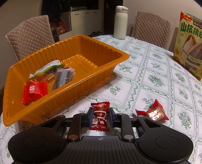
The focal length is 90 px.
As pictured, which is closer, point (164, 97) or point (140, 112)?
point (140, 112)

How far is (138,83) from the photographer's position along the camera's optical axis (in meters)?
0.222

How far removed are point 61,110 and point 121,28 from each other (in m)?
0.456

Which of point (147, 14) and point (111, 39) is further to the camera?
point (147, 14)

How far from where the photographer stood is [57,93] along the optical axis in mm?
118

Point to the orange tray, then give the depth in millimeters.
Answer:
(78,81), 134 millimeters

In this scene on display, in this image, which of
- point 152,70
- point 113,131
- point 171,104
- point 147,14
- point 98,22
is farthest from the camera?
point 98,22

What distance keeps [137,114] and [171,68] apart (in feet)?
0.861

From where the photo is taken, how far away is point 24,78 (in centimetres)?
22.2

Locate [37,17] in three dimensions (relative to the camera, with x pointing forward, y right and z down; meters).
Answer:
(0.503, -0.539, -0.597)

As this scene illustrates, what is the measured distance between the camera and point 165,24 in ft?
2.119

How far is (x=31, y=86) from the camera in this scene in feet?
0.568

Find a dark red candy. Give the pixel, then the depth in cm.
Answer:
(101,113), 13.3 cm

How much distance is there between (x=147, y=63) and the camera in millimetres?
289

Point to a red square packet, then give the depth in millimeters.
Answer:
[34, 91], 169 millimeters

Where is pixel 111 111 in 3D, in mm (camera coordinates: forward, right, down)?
(117, 14, 30)

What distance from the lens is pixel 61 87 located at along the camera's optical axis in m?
0.126

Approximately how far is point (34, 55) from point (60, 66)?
0.097m

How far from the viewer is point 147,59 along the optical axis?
0.308 m
